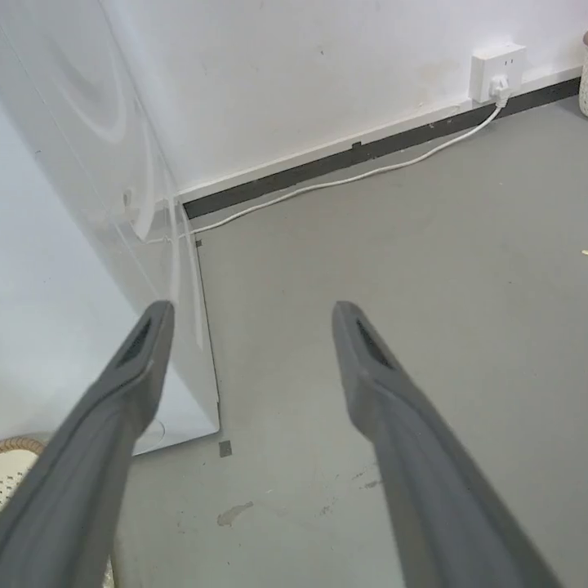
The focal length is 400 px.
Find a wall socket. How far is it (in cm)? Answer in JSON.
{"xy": [500, 60], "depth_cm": 81.8}
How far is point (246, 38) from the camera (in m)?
0.737
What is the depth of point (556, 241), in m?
0.660
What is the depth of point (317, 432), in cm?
54.8
